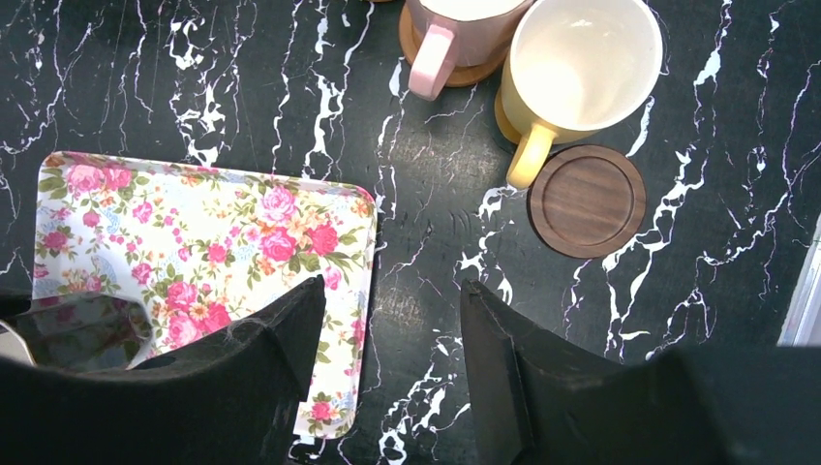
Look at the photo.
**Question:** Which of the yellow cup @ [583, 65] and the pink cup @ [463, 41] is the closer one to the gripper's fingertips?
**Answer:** the pink cup

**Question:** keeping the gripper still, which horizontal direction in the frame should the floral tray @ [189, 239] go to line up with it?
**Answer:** right

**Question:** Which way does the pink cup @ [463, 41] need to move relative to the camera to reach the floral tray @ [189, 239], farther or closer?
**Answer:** farther

